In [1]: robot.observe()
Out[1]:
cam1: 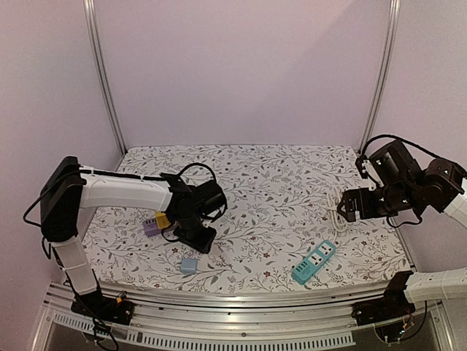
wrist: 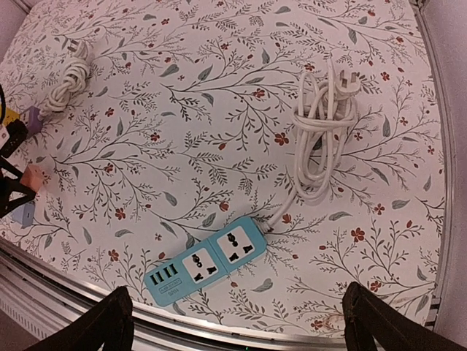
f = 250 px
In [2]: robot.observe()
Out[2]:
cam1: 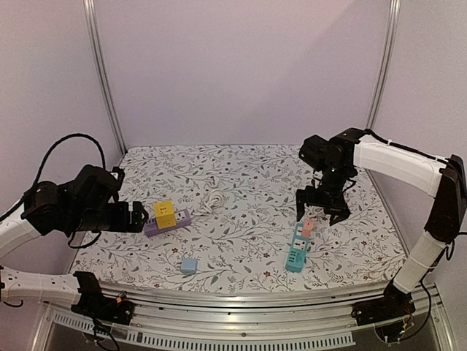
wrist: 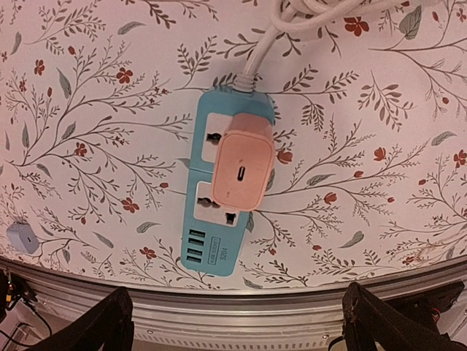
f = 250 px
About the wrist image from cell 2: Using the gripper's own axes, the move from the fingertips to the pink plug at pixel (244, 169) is 0.004 meters right, 0.038 meters up and 0.048 meters forward.
